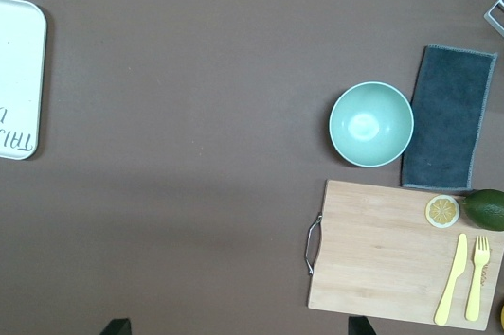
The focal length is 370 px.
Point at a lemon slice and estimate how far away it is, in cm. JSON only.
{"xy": [443, 206], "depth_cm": 62.8}
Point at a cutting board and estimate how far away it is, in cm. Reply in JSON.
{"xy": [382, 264], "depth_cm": 64.6}
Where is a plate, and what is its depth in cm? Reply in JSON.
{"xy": [3, 29], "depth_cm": 61.2}
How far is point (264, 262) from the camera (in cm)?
65.9
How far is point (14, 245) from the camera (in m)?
0.665
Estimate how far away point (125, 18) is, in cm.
60.7
